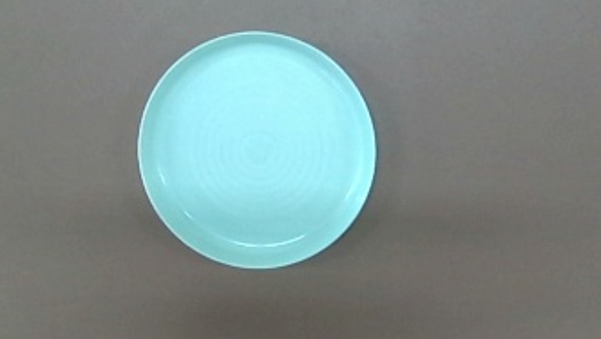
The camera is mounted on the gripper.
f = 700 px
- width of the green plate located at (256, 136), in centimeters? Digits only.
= 18.4
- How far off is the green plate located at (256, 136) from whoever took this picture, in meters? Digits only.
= 0.552
